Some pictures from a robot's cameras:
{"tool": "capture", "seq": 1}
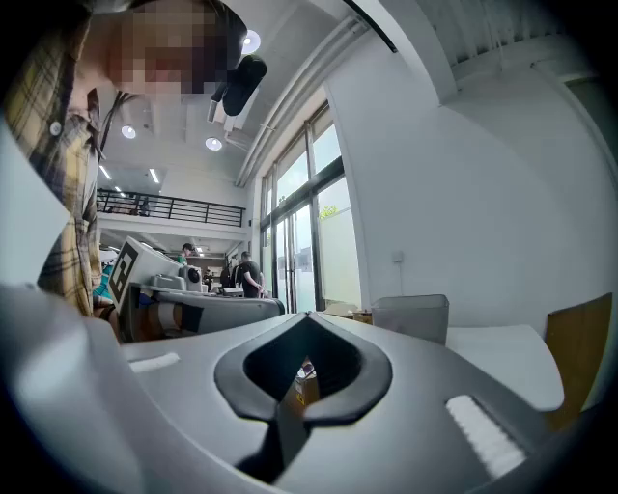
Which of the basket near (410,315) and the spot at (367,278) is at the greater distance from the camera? The spot at (367,278).
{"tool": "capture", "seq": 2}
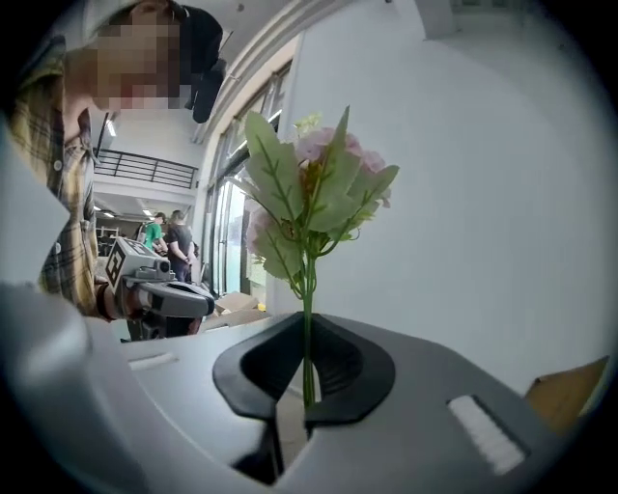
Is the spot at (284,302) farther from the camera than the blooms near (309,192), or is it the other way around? The spot at (284,302).
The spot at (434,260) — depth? 0.39 m.
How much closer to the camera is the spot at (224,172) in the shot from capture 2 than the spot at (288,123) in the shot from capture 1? 0.54 m.
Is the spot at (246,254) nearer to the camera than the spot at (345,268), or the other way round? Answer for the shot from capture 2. The spot at (345,268).
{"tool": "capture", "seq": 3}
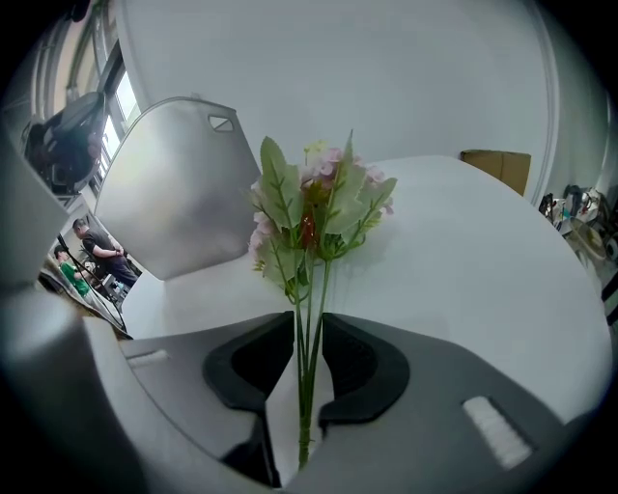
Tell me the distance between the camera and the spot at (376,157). 0.49 m.
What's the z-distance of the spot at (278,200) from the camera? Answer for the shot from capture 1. 3.90 m.
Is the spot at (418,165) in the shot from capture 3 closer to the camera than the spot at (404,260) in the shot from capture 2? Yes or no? Yes.
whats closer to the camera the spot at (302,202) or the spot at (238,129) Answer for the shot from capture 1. The spot at (302,202).
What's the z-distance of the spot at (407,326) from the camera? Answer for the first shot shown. 0.50 m.
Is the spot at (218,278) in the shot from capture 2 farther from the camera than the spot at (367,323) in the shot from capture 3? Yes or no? Yes.
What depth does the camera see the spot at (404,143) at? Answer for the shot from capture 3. 0.43 m.
